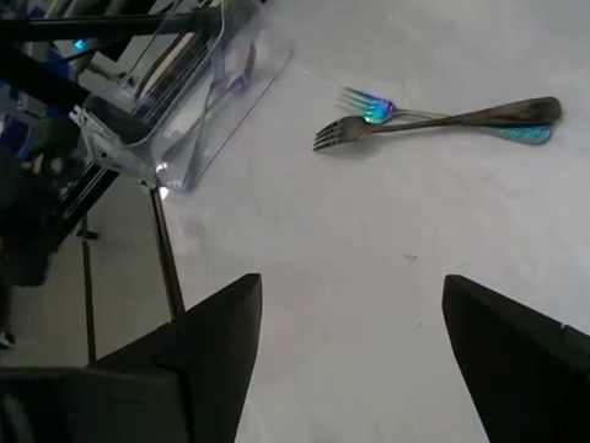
Taking depth into account, the dark fork at pixel [515, 115] and the surface at [246, 252] are 27 cm apart.
The range from the camera to the dark fork at pixel [515, 115] is 26 cm.
Along the camera's viewing axis, the surface at [209, 182] is 49 cm out.
Looking at the surface at [423, 268] and the surface at [246, 252], the camera sits closer to the surface at [423, 268].
Between the surface at [22, 385] and the surface at [537, 325], the one that comes first in depth is the surface at [22, 385].
A straight line from the surface at [384, 309] to the surface at [22, 385] would be 27 cm long.
The camera is separated from the surface at [384, 309] by 29 cm.
